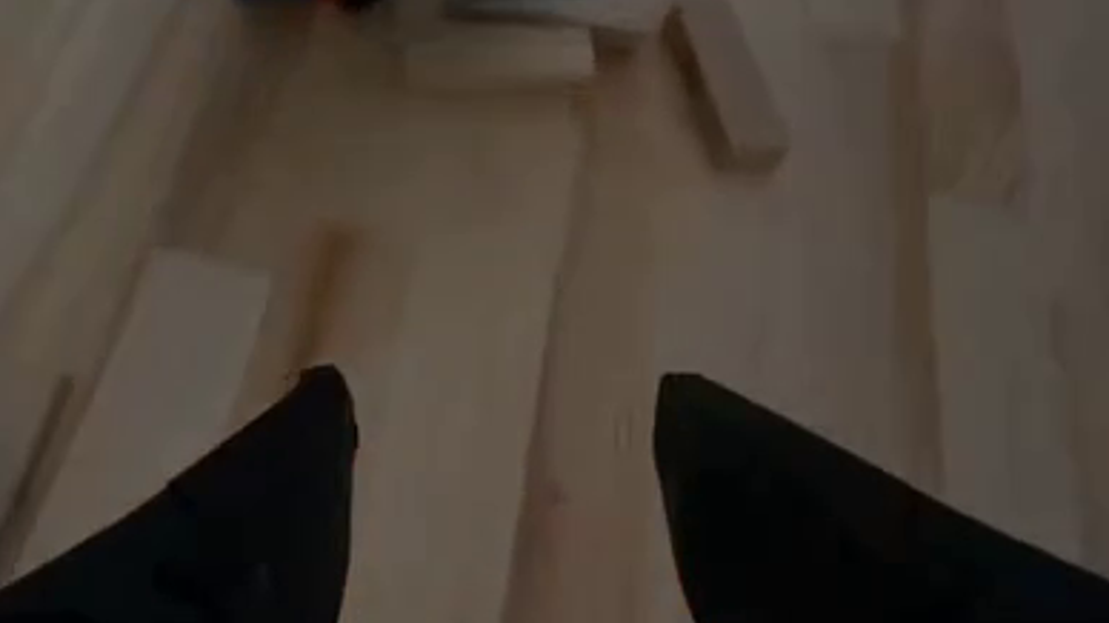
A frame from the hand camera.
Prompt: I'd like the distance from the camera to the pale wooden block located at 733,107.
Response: 353 mm

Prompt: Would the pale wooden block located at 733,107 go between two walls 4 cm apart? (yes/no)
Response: Yes

